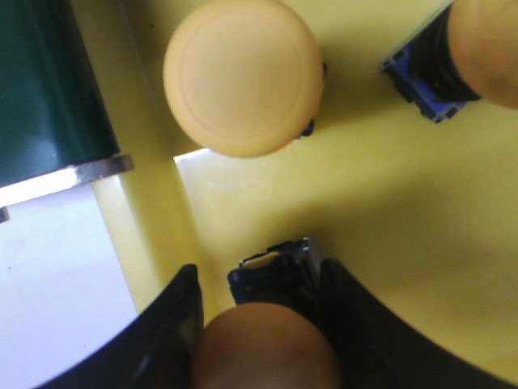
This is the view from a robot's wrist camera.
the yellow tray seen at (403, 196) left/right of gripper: right
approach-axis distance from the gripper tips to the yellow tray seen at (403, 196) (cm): 6.2
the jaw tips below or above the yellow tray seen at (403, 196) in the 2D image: below
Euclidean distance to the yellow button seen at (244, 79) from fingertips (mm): 61
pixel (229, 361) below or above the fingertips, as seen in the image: below
